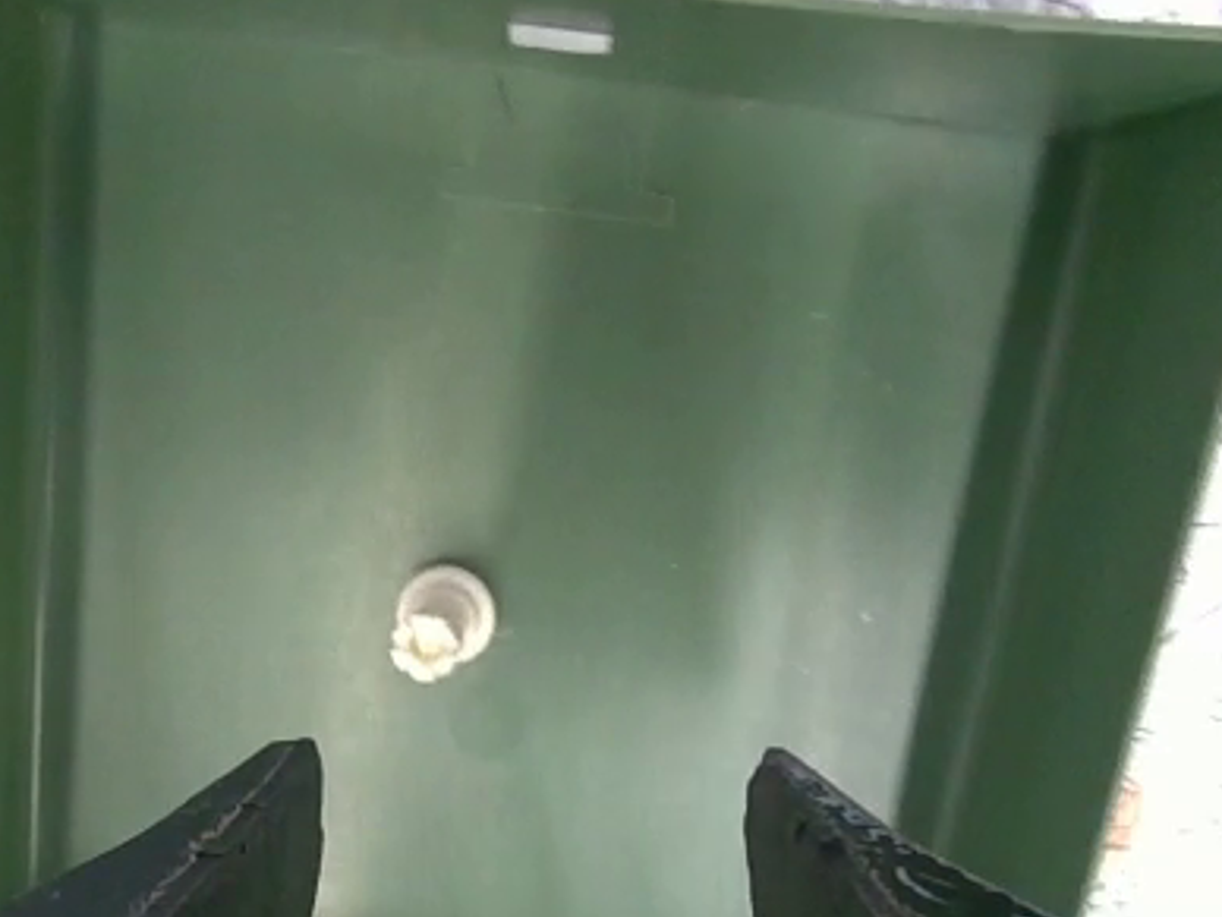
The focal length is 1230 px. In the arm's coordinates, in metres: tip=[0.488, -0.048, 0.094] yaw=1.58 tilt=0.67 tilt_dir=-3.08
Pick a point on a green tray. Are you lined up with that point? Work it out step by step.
Green tray: pixel (785, 335)
Going straight down, the gripper lands at: (551, 635)
Gap right in the image ≈ 0.040 m
Gap up in the image ≈ 0.055 m
Image right, in the arm's axes = (cos(yaw), sin(yaw)) = (cos(1.58), sin(1.58)) = (-0.009, 1.000)
Image up, in the arm's axes = (-sin(yaw), cos(yaw)) = (-1.000, -0.009)
Move = gap right × image right + gap up × image up = 0.040 × (-0.009, 1.000) + 0.055 × (-1.000, -0.009) = (-0.055, 0.040) m
Target = tip + move = (0.488, -0.048) + (-0.055, 0.040) = (0.433, -0.008) m
Length of the move = √((-0.055)² + 0.040²) = 0.068 m
Lined up (within 0.02 m)? 0.068 ≥ 0.02, so no
